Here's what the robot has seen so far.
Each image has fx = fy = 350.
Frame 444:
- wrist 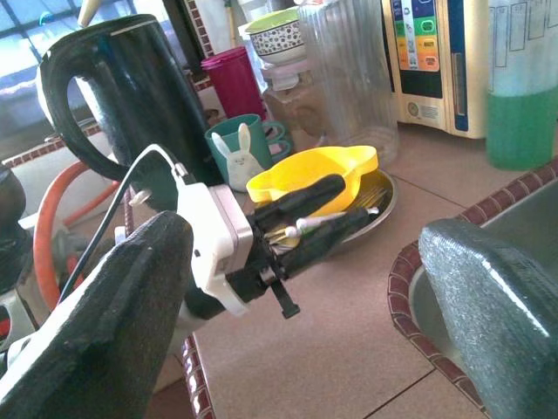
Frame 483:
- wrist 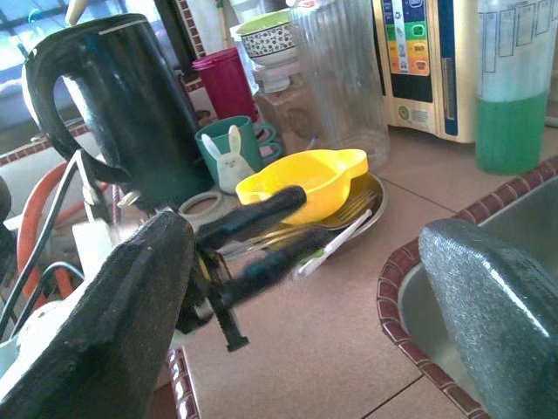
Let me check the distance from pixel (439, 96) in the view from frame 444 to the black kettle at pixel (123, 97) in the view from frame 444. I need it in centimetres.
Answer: ~40.6 cm
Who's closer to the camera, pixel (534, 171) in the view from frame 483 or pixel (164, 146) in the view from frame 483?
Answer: pixel (534, 171) in the view from frame 483
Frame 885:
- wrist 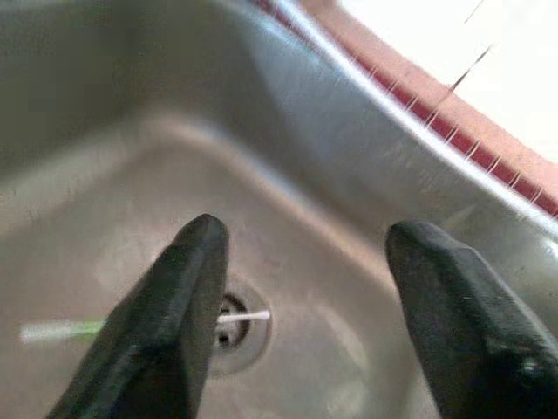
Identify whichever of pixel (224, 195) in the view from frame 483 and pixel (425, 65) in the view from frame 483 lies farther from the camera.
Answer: pixel (224, 195) in the view from frame 483
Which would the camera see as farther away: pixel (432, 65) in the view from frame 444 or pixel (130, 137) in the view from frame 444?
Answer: pixel (130, 137) in the view from frame 444
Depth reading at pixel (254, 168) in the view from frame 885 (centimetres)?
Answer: ~35.0 cm
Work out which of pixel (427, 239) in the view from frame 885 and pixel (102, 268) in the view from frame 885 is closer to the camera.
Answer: pixel (427, 239) in the view from frame 885
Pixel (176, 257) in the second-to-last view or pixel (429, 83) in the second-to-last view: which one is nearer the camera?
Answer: pixel (176, 257) in the second-to-last view
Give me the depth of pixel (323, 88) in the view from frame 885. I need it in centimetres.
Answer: ~27.7 cm
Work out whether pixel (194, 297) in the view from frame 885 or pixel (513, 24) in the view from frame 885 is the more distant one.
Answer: pixel (513, 24) in the view from frame 885
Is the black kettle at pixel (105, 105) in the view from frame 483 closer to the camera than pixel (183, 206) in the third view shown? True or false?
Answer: false
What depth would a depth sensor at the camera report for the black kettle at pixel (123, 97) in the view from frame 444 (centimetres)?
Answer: ~46.6 cm
